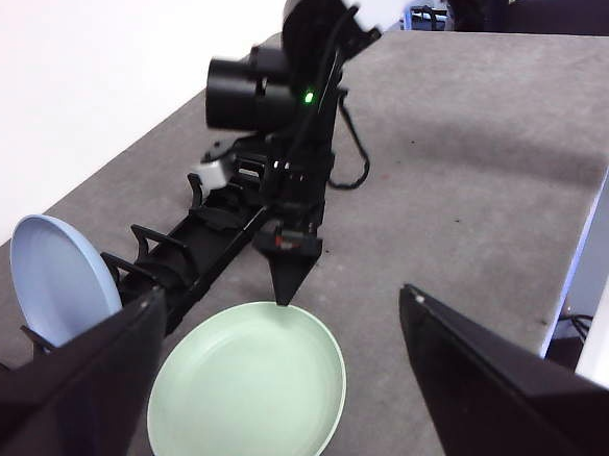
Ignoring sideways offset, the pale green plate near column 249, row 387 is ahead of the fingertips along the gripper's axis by 0.28 meters.
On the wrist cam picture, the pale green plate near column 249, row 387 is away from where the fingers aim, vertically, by 0.27 meters down.
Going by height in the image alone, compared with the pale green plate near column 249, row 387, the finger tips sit higher.
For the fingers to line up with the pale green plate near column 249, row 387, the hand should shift 0.03 meters to the left.
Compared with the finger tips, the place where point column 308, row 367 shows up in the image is lower.
